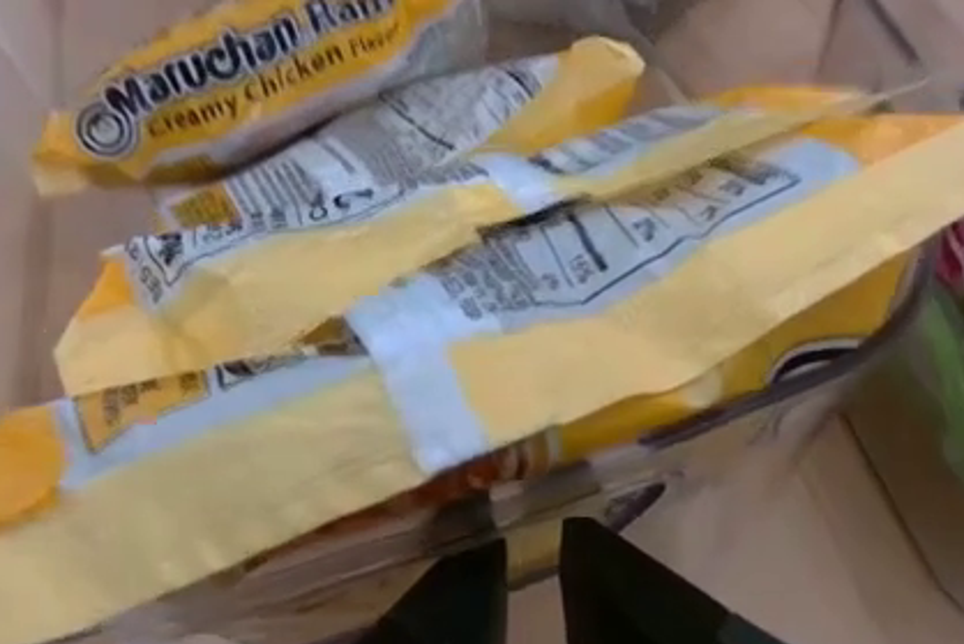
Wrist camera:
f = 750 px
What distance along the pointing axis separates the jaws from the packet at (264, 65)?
4.1 inches
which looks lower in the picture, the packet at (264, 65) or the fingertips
The fingertips
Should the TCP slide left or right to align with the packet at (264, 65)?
Left
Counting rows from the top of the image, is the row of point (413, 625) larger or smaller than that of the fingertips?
Larger
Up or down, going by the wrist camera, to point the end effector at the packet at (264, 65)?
Up
